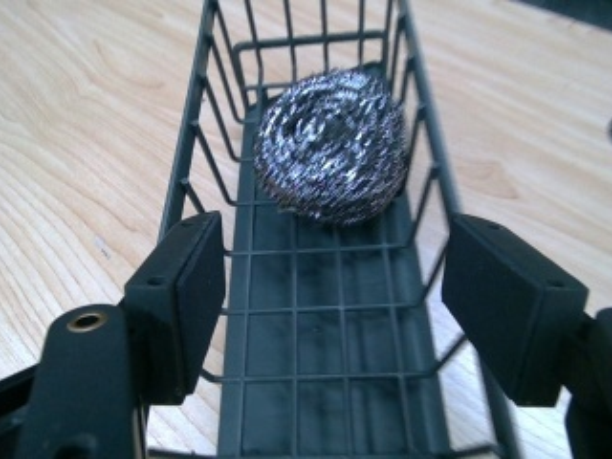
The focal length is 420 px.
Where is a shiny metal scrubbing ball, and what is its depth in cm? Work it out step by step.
Position in the image: (333, 144)
Edge pixels: (255, 147), (408, 147)
Size in the image = 408 − 255 = 153 px
Physical size ≈ 6.1 cm
Distance from the camera = focal length × physical size / size in the image = 420 × 6.1 / 153 = 16.7 cm
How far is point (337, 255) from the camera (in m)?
0.190
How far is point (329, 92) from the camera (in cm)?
17.2
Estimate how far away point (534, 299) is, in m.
0.071
